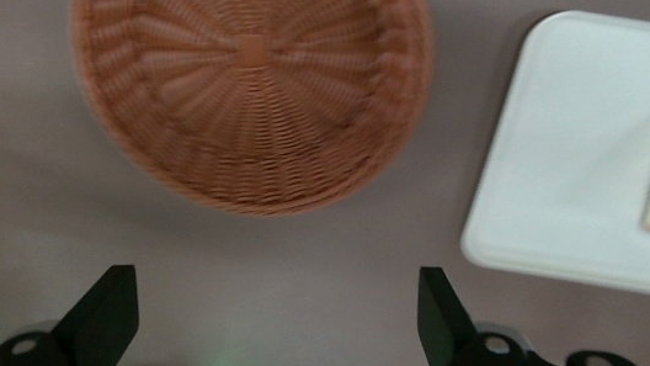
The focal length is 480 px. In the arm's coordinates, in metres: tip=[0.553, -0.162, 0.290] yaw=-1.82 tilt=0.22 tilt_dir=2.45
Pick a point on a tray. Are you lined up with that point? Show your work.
Tray: at (571, 174)
Going straight down, the gripper lands at: (331, 64)
Gap right in the picture ~ 0.230 m
Gap up in the picture ~ -0.110 m
Picture right, in the arm's axes = (cos(yaw), sin(yaw)) = (cos(-1.82), sin(-1.82)) = (-0.247, -0.969)
Picture up, in the arm's axes = (-sin(yaw), cos(yaw)) = (0.969, -0.247)
Move = gap right * picture right + gap up * picture up = 0.230 * (-0.247, -0.969) + (-0.110) * (0.969, -0.247) = (-0.163, -0.196) m
New position = tip + move = (0.553, -0.162) + (-0.163, -0.196) = (0.390, -0.358) m
Length of the move = sqrt((-0.163)**2 + (-0.196)**2) = 0.255 m
Lined up (within 0.02 m)? 0.255 >= 0.02, so no
